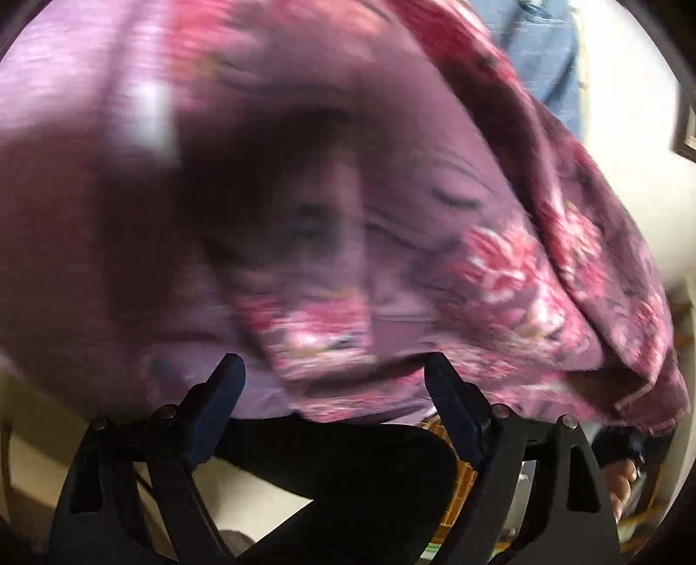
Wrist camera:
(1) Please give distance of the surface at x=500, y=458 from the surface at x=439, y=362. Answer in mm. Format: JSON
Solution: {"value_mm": 58}
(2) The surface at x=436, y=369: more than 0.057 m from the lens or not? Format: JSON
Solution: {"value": true}
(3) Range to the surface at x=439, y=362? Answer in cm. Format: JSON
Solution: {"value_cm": 11}
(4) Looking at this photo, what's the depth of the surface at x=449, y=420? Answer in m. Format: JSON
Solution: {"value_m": 0.09}
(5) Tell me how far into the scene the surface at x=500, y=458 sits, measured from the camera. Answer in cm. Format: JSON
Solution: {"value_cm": 5}
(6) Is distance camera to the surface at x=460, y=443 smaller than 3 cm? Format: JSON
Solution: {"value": false}
